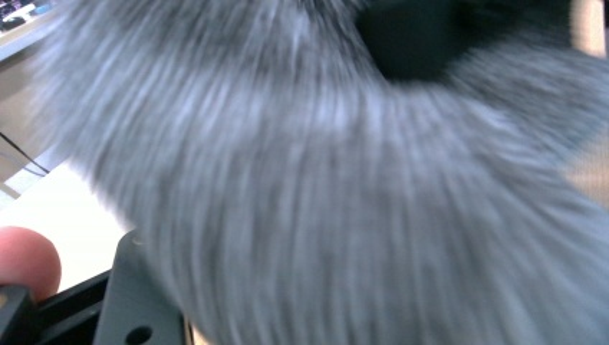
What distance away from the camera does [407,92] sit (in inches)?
2.60

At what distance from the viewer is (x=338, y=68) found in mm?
67

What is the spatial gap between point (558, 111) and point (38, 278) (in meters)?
0.125

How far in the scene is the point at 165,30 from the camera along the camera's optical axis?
0.214ft

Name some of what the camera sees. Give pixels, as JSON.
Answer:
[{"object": "cloth", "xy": [345, 194]}]

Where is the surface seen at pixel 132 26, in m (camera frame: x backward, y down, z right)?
(-0.065, -0.031, -0.036)

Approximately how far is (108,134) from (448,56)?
0.233ft

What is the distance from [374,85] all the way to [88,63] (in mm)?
60

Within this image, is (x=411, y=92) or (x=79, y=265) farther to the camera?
(x=79, y=265)

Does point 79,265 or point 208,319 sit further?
point 79,265

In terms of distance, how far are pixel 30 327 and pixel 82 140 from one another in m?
0.040

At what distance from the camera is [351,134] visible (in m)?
0.063

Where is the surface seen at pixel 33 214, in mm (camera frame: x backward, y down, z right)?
(-372, 51, -326)

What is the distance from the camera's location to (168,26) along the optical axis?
0.065 meters

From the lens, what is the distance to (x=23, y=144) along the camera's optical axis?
48.49 inches

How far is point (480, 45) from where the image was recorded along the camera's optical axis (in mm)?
62

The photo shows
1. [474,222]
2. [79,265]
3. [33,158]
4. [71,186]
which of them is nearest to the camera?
[474,222]

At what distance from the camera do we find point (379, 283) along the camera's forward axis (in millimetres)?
56
